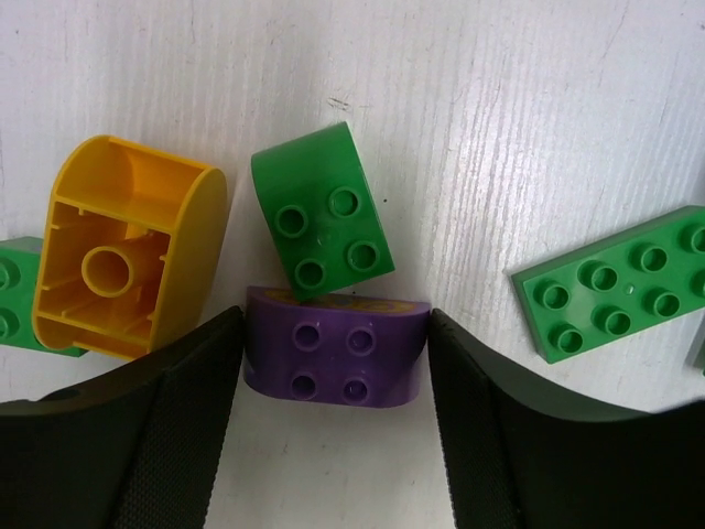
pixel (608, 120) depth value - 5.3 in.
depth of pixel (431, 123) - 5.4 in.
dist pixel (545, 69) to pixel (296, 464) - 6.3 in.
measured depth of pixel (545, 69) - 5.2 in.
